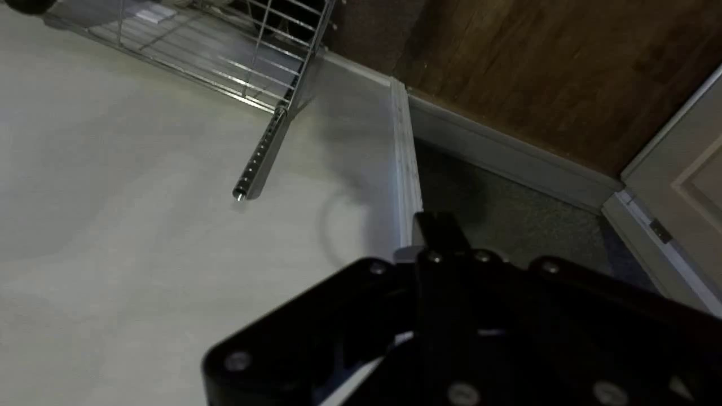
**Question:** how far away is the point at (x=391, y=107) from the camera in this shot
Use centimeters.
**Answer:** 108.0

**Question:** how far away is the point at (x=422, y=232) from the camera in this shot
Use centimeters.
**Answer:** 15.2

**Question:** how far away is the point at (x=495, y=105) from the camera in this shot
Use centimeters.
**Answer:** 171.9

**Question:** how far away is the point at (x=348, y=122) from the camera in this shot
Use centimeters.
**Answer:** 93.3

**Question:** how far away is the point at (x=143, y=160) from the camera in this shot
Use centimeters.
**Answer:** 59.5

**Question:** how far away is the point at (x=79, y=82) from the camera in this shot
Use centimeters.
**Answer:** 66.5

